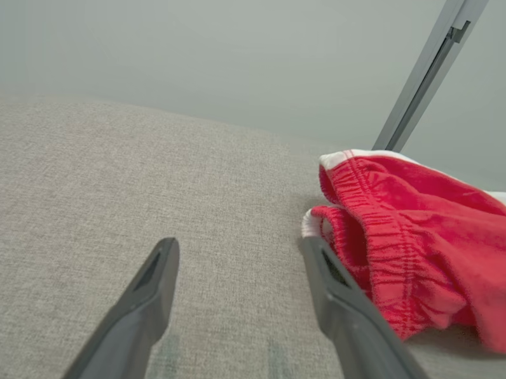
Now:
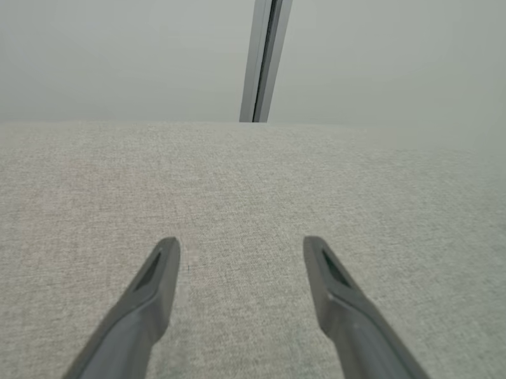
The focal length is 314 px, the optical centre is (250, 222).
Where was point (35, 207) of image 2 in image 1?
[272, 205]
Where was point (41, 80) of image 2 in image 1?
[217, 85]
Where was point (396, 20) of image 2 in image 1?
out of view
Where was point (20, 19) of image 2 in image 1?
[219, 32]
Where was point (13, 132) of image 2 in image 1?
[230, 134]
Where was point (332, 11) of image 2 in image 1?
[498, 67]
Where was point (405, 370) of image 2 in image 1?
on the gripper
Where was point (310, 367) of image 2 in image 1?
out of view
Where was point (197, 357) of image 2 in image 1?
[420, 362]
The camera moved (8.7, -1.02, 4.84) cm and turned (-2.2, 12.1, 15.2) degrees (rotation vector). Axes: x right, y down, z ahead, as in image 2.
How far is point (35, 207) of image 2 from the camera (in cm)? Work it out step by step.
In image 1: (272, 205)
Lens distortion: small
With the camera's turn undone = (272, 205) rotated by (2.2, -12.1, -15.2) degrees = (199, 196)
Shift in x = 199 - 35 = 164 px
Pixels from centre = 199 - 250 = -51 px
Depth = (focal length * move right - pixels from centre * move ahead) / shift = (314 * 8.7 - (-51) * 4.84) / 164 = (2731.8 - (-246.84)) / 164 = 2978.64 / 164 = 18.2 cm
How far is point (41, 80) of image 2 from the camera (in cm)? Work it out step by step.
In image 1: (217, 85)
Lens distortion: too large to triangulate
Estimated depth ≈ 48.2 cm
